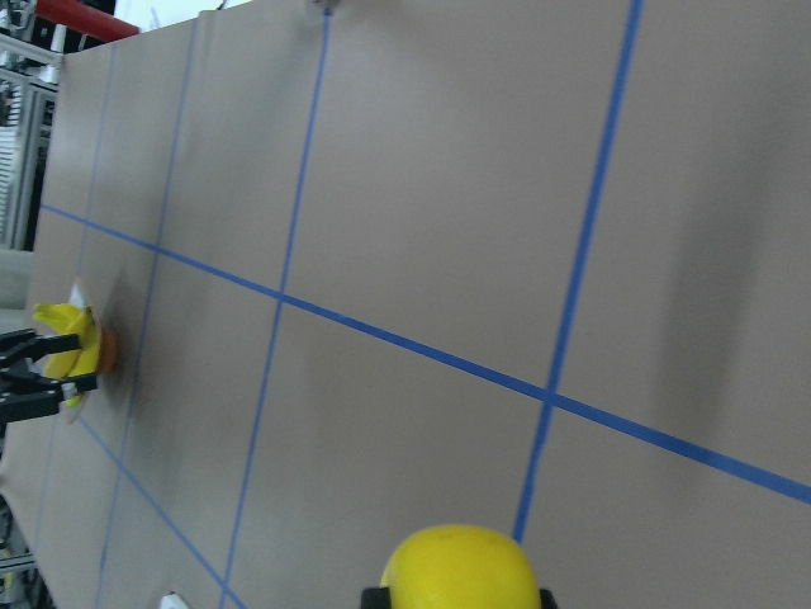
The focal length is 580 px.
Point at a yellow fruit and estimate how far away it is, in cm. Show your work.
Position in the image: (451, 565)
Edge pixels: (387, 567), (530, 567)
Span in pixels = 530 - 387 = 143 px
Actual span ~ 3.9 cm
Distance = focal length * actual span / span in pixels = 580 * 3.9 / 143 = 15.8 cm
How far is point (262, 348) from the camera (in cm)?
71.9
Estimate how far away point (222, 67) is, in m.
0.83
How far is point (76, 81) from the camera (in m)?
1.32
